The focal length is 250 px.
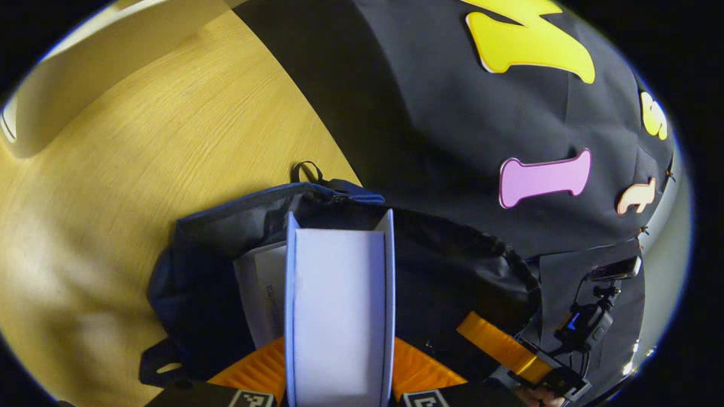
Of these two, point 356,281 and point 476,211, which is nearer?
point 356,281

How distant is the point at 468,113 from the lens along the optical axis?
0.377m

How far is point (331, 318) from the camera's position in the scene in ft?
0.282

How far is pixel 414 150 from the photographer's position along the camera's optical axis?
1.603ft

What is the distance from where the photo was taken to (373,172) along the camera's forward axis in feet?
1.886

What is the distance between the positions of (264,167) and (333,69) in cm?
21.9

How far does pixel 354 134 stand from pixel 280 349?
45.7cm

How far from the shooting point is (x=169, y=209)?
0.597ft

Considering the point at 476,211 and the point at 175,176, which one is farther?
the point at 476,211

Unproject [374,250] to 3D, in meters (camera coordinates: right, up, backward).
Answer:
(0.006, -0.022, -0.099)

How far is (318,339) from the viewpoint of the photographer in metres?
0.081

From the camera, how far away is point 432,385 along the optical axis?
0.069 metres

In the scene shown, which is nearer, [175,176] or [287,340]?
[287,340]

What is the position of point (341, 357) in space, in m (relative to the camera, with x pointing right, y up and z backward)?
(-0.007, -0.071, -0.079)

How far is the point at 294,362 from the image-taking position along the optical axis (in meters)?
0.075

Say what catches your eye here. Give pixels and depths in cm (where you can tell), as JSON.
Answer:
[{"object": "schoolbag", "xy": [215, 260]}, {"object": "book", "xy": [337, 336], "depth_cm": 8.3}, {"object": "bookshelf", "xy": [109, 56]}, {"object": "open bag", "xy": [200, 290]}]

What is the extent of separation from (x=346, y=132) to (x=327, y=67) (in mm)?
168

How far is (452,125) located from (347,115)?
19.8 centimetres
